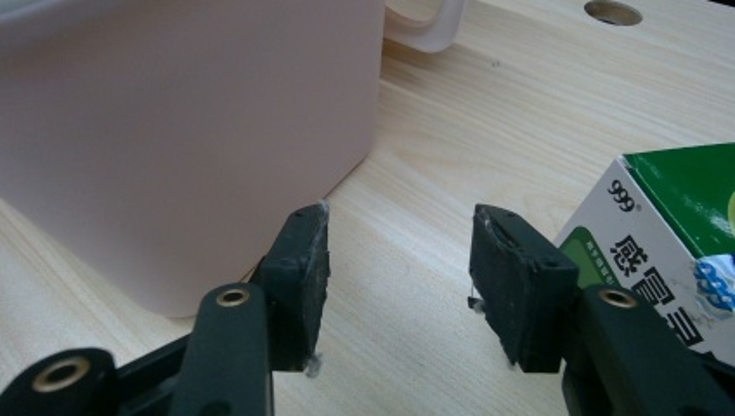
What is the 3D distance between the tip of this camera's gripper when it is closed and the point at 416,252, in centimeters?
7.4

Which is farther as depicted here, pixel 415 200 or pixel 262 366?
pixel 415 200

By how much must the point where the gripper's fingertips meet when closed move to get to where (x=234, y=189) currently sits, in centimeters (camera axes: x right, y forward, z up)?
(-5.7, 2.4, 1.3)

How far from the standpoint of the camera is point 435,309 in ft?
0.545

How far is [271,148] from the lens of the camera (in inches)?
5.61

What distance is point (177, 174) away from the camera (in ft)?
0.367

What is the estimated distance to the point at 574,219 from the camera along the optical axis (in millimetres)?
142

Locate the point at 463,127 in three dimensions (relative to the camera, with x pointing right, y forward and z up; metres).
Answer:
(0.061, 0.239, 0.051)

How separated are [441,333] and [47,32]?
6.07 inches

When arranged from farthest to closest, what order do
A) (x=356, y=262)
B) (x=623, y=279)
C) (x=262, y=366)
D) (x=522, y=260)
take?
(x=356, y=262), (x=623, y=279), (x=522, y=260), (x=262, y=366)

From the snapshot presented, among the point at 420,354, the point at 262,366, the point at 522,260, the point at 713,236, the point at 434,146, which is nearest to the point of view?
the point at 262,366

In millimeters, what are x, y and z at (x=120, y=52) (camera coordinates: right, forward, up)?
(-54, 81, 34)

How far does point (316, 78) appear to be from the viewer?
0.480 ft

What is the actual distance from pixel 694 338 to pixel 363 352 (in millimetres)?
107

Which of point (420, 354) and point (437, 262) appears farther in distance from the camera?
point (437, 262)

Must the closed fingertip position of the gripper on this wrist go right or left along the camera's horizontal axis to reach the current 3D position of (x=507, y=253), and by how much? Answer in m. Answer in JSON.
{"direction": "right", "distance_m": 0.021}

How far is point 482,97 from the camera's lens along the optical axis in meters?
0.258

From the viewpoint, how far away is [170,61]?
0.093 m

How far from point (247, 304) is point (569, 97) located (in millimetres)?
269

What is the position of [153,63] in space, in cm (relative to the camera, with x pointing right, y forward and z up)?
(-5.1, 8.9, 3.4)

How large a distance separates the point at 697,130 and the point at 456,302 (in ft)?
0.689

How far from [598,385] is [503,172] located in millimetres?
163

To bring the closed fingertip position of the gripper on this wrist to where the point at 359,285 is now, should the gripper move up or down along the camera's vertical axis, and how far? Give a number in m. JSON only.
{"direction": "down", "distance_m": 0.029}

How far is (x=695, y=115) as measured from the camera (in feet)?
0.826

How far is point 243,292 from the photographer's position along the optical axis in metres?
0.069

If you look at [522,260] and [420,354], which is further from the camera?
[420,354]

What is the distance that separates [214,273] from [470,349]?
0.359 ft
